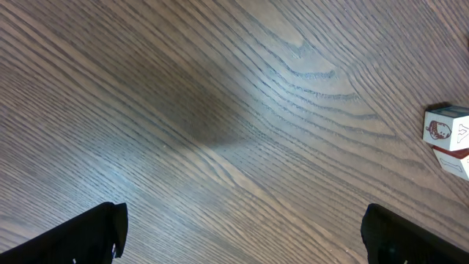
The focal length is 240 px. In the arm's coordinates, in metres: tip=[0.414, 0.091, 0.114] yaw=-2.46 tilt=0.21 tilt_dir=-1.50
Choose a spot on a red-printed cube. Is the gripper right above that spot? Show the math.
Red-printed cube: at (445, 128)
Going straight down, the gripper lands at: (217, 131)
Gap right in the image ≈ 0.201 m
Gap up in the image ≈ 0.007 m
Image right, in the arm's axes = (cos(yaw), sin(yaw)) = (cos(-2.46), sin(-2.46)) = (-0.777, -0.630)
Image up, in the arm's axes = (-sin(yaw), cos(yaw)) = (0.630, -0.777)
Move = gap right * image right + gap up * image up = 0.201 * (-0.777, -0.630) + 0.007 * (0.630, -0.777) = (-0.152, -0.132) m
New position = tip + move = (0.414, 0.091) + (-0.152, -0.132) = (0.262, -0.041) m
Length of the move = sqrt((-0.152)^2 + (-0.132)^2) = 0.201 m
Lined up (within 0.02 m)? 0.201 >= 0.02, so no
